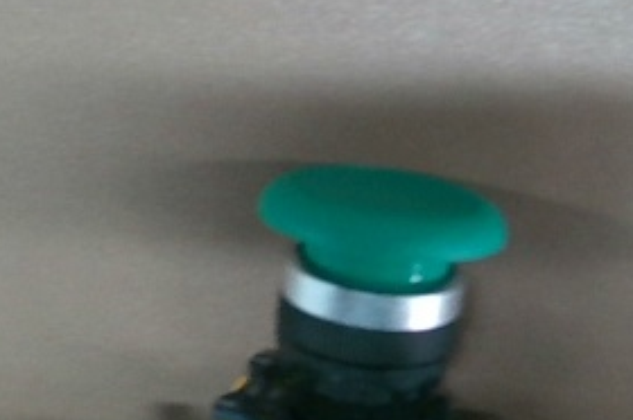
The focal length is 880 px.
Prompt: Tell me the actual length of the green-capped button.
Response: The estimated length of the green-capped button is 3.8 centimeters.

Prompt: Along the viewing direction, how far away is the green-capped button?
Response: Judging by eye, the green-capped button is 13.0 centimeters from the camera.

